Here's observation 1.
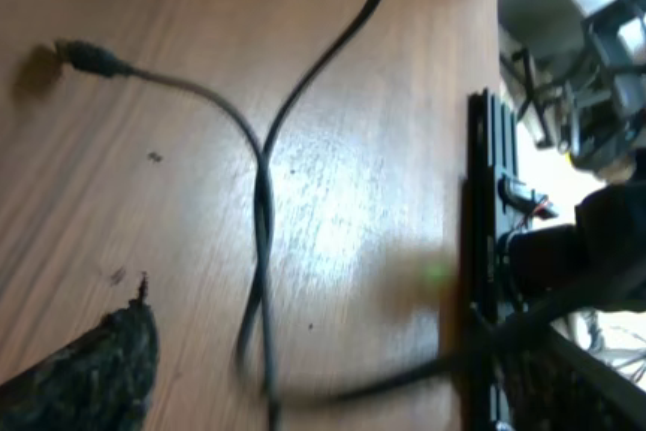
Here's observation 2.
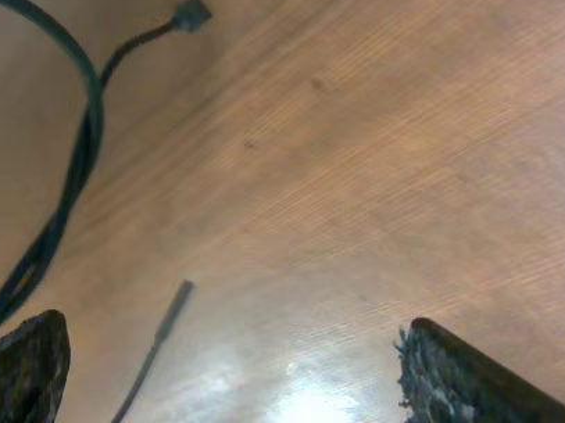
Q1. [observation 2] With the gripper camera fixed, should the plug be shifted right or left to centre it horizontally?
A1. right

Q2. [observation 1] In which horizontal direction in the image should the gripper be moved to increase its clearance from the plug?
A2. right

